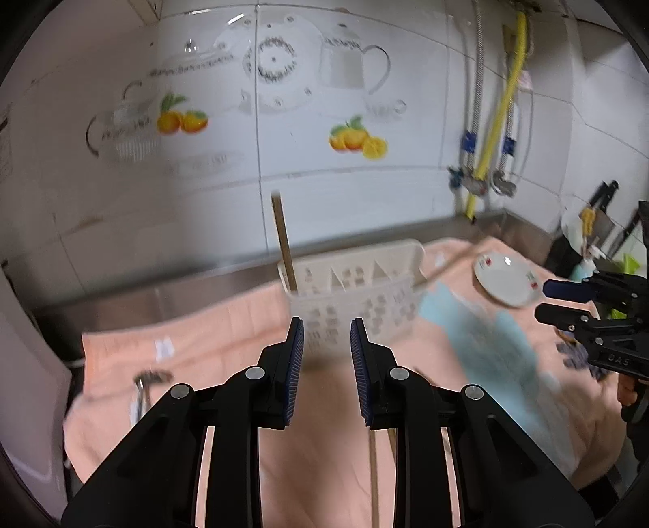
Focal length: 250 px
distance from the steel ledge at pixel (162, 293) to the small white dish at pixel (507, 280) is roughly 27 inches
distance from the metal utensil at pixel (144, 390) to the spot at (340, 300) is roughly 12 inches
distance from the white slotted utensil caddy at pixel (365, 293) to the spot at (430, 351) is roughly 7 inches
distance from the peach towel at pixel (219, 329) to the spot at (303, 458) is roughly 8 inches
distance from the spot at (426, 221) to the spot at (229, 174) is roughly 15 inches
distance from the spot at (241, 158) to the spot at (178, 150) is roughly 3 inches
